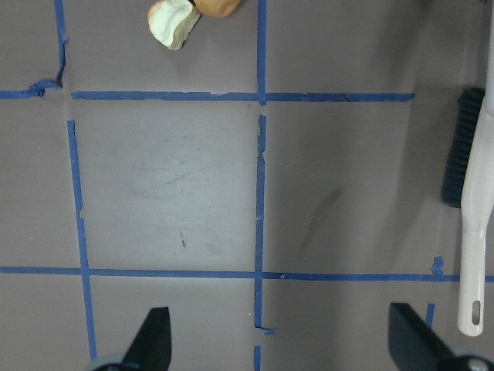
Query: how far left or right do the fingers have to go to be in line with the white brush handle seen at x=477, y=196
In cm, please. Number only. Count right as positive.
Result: 24.0
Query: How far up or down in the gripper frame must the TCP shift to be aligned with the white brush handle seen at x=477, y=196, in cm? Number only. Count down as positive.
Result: -1.9
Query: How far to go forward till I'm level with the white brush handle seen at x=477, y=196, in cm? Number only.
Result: 24.4
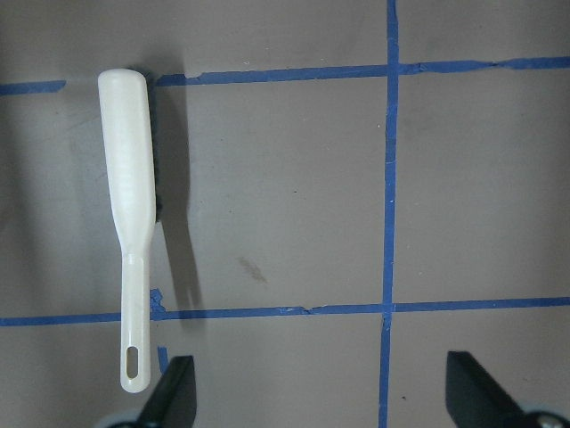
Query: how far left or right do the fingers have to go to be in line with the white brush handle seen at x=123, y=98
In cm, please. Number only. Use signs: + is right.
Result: -14.4
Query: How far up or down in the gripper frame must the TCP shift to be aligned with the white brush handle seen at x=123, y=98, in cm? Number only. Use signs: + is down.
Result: -13.1
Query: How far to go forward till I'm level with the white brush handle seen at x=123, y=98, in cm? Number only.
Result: 18.9
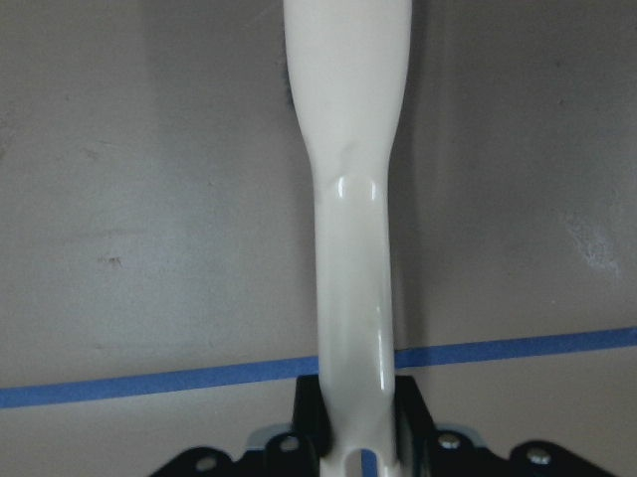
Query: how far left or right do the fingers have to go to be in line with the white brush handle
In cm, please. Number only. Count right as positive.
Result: -0.4
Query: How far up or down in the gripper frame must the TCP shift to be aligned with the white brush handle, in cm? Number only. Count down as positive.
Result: -11.7
